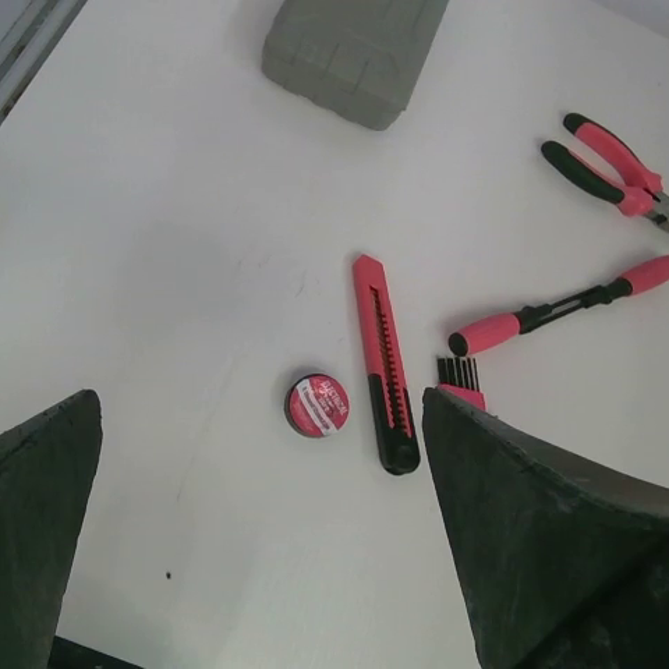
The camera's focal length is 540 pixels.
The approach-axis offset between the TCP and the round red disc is 4.7 inches.
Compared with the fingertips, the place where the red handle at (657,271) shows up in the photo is higher.
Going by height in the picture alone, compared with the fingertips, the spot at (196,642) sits lower.
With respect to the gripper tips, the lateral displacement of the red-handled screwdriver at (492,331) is 6.6 inches right.
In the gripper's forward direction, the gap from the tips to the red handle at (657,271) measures 9.5 inches.
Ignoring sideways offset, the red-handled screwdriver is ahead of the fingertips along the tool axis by 6.9 inches.
